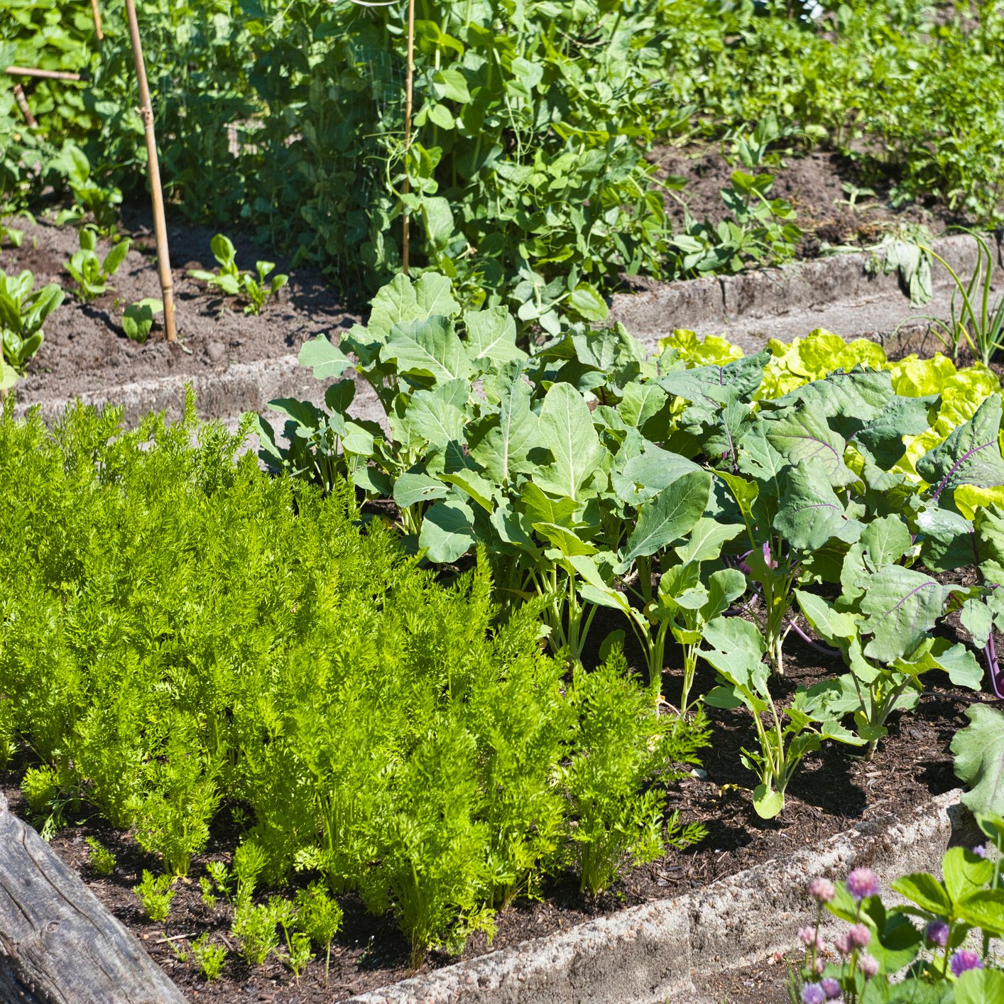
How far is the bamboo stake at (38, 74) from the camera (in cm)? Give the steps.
Opposite edges: (5, 69), (81, 77)
Physical size: about 30.2 cm
Apparent size = sqrt((81 - 5)^2 + (77 - 69)^2) = 76 px
Focal length: about 1270 px
Depth = focal length * physical size / apparent size = 1270 * 30.2 / 76 = 504.7 cm
